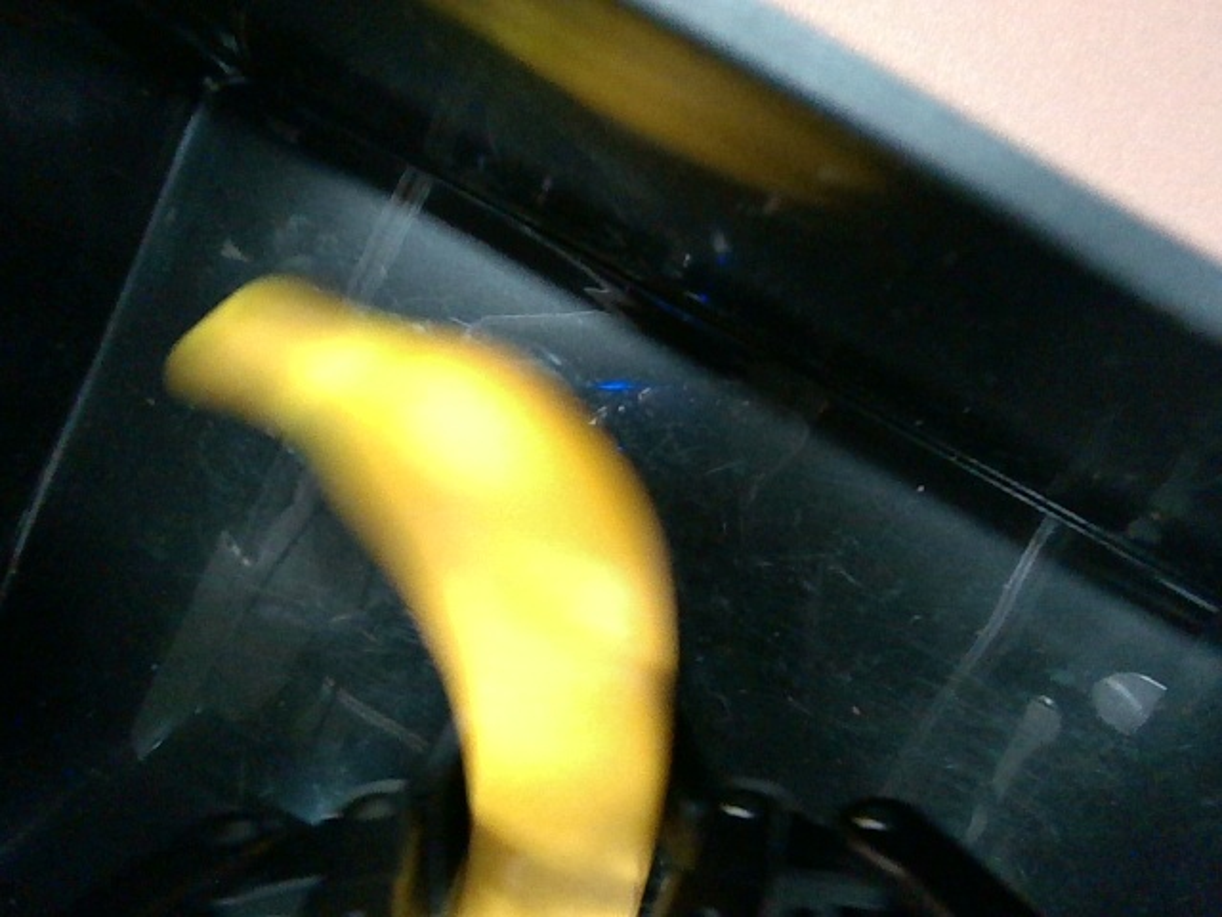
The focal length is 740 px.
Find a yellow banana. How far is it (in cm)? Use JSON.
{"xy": [506, 520], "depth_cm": 12.2}
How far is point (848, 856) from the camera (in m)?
0.102
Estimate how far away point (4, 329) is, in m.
0.129
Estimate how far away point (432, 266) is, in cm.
14.5
